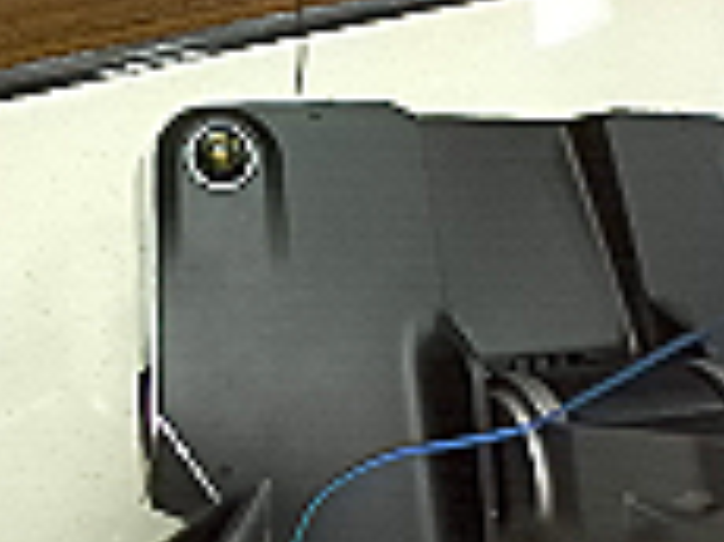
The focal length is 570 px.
> Estimate depth: pixel (399,488).
40.3 cm
> Can you tell me which is farther away, pixel (399,463) or pixel (588,431)?
pixel (399,463)
> Kindly provide the distance between pixel (399,488) and pixel (695,116).
48.4 cm
